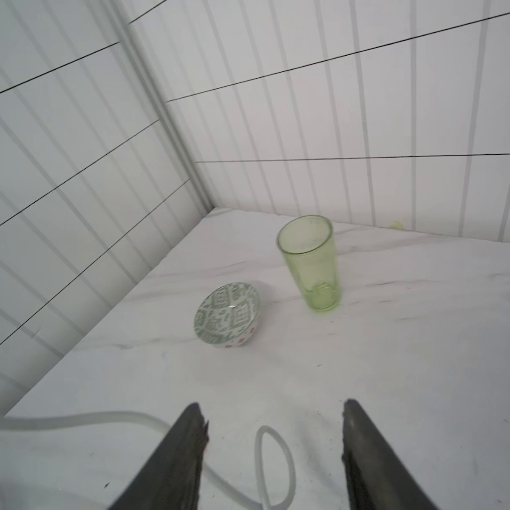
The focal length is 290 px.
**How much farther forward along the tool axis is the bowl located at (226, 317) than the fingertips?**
Around 356 millimetres forward.

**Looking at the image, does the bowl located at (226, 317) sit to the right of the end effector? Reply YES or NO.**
NO

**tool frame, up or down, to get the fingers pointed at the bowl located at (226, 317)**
The gripper should go down.

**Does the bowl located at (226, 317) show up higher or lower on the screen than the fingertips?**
In the 2D image, the bowl located at (226, 317) appears higher than the fingertips.

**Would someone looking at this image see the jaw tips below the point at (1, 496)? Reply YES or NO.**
NO.

